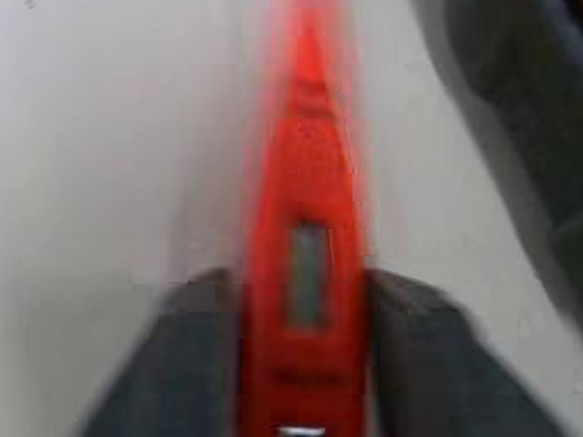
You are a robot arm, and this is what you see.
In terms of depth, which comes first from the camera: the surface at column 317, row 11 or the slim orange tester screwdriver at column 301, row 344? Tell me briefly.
The slim orange tester screwdriver at column 301, row 344, by the look of it.
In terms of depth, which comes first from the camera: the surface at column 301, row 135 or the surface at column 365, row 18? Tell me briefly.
The surface at column 301, row 135, by the look of it.
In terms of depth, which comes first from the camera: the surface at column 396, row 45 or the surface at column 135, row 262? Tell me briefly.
The surface at column 135, row 262, by the look of it.
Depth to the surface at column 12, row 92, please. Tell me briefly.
I'd say 11.1 centimetres.
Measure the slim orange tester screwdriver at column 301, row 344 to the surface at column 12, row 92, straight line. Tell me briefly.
It's about 6.4 centimetres.
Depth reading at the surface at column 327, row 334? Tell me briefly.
It's about 9.1 centimetres away.
